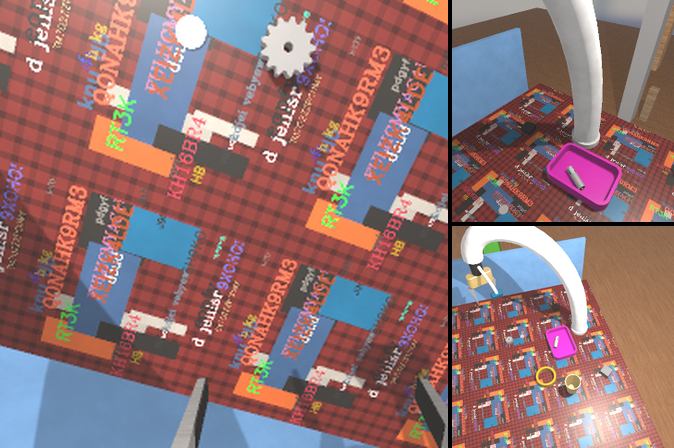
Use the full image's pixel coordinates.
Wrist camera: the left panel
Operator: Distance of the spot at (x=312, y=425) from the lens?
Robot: approximately 37.1 centimetres
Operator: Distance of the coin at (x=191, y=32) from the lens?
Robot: approximately 26.8 centimetres
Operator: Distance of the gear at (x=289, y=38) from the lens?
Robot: approximately 24.5 centimetres
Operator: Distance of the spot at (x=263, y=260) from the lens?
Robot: approximately 32.0 centimetres
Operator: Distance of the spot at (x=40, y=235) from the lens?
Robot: approximately 32.8 centimetres
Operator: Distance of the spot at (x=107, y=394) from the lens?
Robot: approximately 47.1 centimetres
